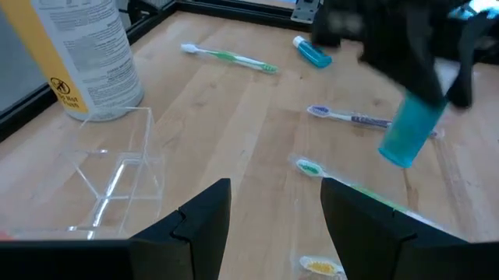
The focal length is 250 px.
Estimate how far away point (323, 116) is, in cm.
37.2
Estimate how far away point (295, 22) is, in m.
0.567
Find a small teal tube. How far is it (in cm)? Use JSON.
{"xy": [416, 117], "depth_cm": 20.9}
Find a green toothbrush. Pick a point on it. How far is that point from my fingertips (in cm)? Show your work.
Where the fingertips would meet: pixel (274, 186), depth ≈ 11.0 cm
Green toothbrush: pixel (189, 47), depth ≈ 47.7 cm
Ahead = object depth − fingertip depth = 47.7 − 11.0 = 36.7 cm
Right of the fingertips ≈ -12.7 cm
Down from the fingertips ≈ -19.9 cm
Straight-line distance = √(ahead² + right² + down²) = √(36.7² + (-12.7)² + (-19.9)²) = 43.6 cm
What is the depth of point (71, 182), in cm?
27.6
